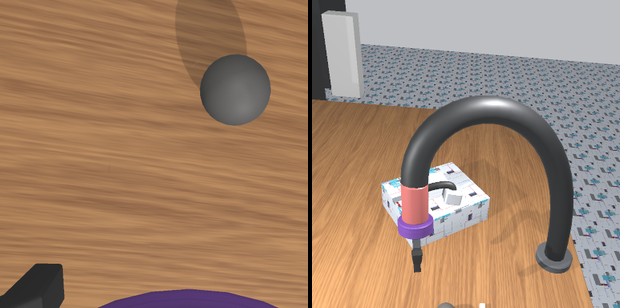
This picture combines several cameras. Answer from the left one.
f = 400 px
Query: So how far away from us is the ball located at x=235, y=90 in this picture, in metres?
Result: Depth: 0.217 metres.
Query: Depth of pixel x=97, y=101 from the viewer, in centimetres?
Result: Its depth is about 25.0 centimetres.
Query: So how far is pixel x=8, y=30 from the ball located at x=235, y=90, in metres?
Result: Around 0.134 metres, point to point.
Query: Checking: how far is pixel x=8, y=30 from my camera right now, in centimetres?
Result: It's about 23.7 centimetres away.
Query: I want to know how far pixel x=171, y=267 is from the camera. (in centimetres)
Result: Around 27.8 centimetres.
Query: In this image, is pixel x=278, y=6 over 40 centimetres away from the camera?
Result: no
